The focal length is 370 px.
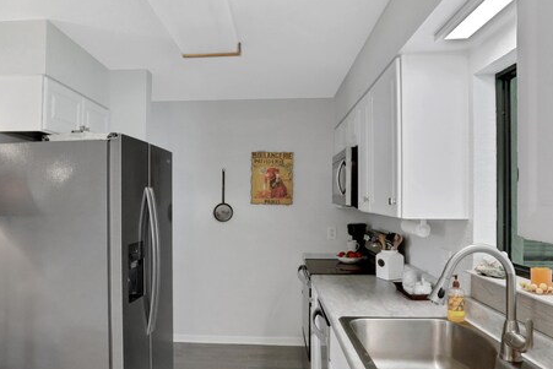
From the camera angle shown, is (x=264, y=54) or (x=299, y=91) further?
(x=299, y=91)

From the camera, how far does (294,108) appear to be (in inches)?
153

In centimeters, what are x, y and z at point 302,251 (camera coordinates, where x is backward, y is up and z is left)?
(-381, -71, -25)

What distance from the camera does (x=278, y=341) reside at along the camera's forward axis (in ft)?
12.2

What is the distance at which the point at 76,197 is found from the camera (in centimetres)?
189

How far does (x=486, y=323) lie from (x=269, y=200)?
2.49 metres

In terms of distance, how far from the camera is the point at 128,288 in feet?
6.41

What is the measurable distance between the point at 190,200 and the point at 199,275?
2.61 ft

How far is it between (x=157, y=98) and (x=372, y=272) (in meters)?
2.69

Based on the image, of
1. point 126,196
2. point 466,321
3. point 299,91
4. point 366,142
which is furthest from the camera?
point 299,91

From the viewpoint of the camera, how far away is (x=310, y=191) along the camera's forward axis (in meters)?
3.85

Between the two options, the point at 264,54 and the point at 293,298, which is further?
the point at 293,298

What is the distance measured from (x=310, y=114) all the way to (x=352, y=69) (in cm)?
98

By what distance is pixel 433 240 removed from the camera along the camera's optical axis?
216 cm

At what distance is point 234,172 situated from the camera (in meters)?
3.84

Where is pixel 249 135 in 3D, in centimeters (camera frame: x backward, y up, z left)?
(-387, 51, 30)

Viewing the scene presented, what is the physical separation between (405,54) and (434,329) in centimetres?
126

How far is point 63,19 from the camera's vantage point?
2.11 metres

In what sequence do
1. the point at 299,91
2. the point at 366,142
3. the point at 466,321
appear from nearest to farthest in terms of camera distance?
the point at 466,321, the point at 366,142, the point at 299,91

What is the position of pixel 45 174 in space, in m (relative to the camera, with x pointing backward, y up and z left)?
(-1.90, 0.05, 1.26)

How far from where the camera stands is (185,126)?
386 cm

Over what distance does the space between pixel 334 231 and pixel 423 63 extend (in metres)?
2.27
